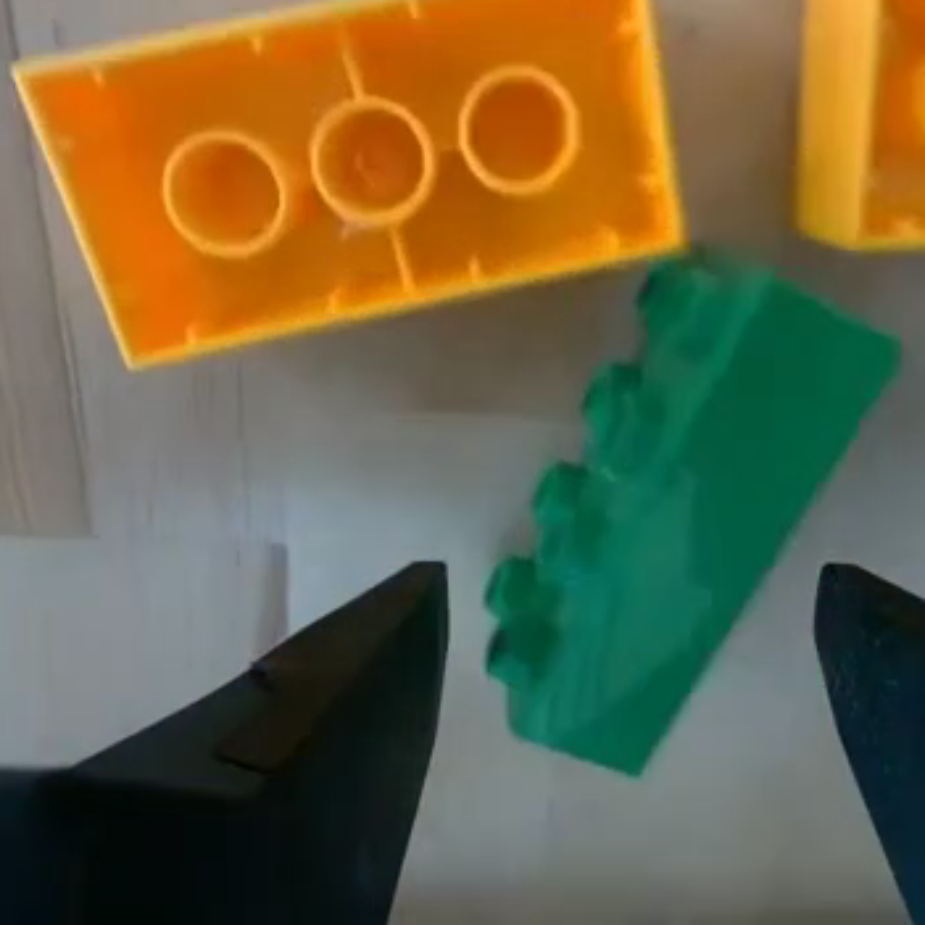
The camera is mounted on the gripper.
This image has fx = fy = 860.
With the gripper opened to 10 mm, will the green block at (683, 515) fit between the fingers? No
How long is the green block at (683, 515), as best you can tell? ~66 mm
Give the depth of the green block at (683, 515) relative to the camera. ~103 mm
